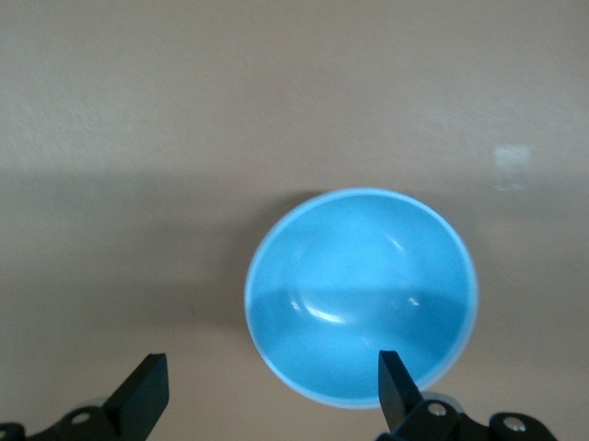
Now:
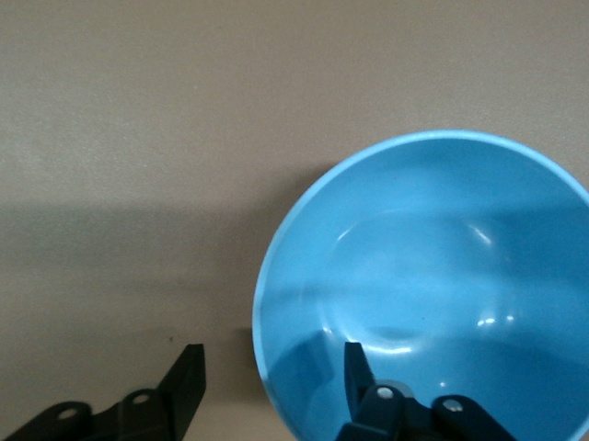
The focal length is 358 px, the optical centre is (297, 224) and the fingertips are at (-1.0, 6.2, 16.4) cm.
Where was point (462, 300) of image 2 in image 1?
[384, 282]
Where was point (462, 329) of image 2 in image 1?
[384, 302]
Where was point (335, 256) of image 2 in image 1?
[303, 253]
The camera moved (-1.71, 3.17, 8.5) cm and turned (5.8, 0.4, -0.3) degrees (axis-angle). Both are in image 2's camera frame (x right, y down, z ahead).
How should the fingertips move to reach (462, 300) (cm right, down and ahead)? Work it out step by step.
Same point in image 1: (384, 282)
Lens distortion: small
With the camera's turn undone = (384, 282) rotated by (-5.8, -0.4, 0.3) degrees = (383, 320)
Parallax in x = 383 - 462 = -79 px
Pixels from centre = 383 - 297 = 86 px
Depth = (focal length * move right - pixels from centre * move ahead) / parallax = (358 * (-1.71) - 86 * 8.5) / (-79) = (-612.18 - 731) / (-79) = -1343.18 / (-79) = 17.0 cm
Right of the camera = (x - centre x) * depth / focal length = (462 - 297) * 17.0 / 358 = 7.8 cm
Down from the camera = (y - centre y) * depth / focal length = (300 - 224) * 17.0 / 358 = 3.6 cm
Offset = (right, down, depth) - fingertips = (7.8, 3.6, 17.0) - (-1.0, 6.2, 16.4) = (8.8, -2.6, 0.6) cm
Is that point where the fingertips would close? no
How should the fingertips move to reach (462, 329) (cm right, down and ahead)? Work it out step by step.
Same point in image 1: (384, 302)
Lens distortion: small
With the camera's turn undone = (384, 302) rotated by (-5.8, -0.4, 0.3) degrees = (383, 341)
Parallax in x = 383 - 462 = -79 px
Pixels from centre = 383 - 297 = 86 px
Depth = (focal length * move right - pixels from centre * move ahead) / parallax = (358 * (-1.71) - 86 * 8.5) / (-79) = (-612.18 - 731) / (-79) = -1343.18 / (-79) = 17.0 cm
Right of the camera = (x - centre x) * depth / focal length = (462 - 297) * 17.0 / 358 = 7.8 cm
Down from the camera = (y - centre y) * depth / focal length = (329 - 224) * 17.0 / 358 = 5.0 cm
Offset = (right, down, depth) - fingertips = (7.8, 5.0, 17.0) - (-1.0, 6.2, 16.4) = (8.8, -1.2, 0.6) cm
Is that point where the fingertips would close? no
